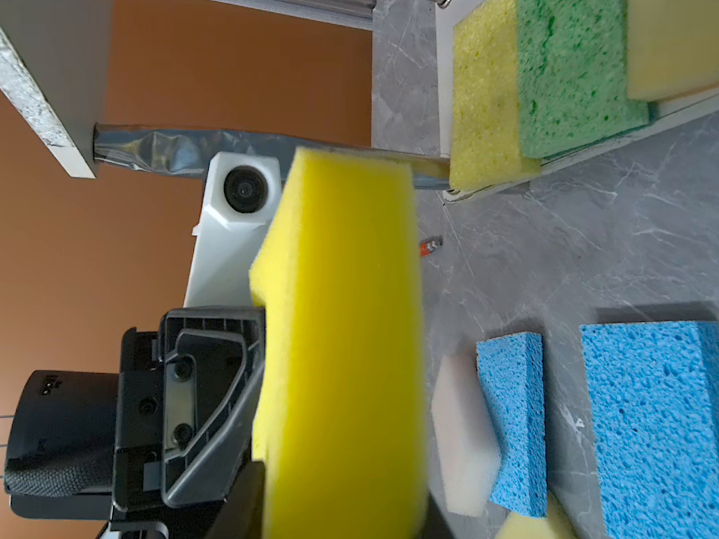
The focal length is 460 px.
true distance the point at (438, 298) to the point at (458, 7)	28.3cm.
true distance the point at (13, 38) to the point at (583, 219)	34.7cm.
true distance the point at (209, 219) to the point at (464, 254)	32.6cm.
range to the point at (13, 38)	15.4cm.
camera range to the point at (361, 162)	9.5cm.
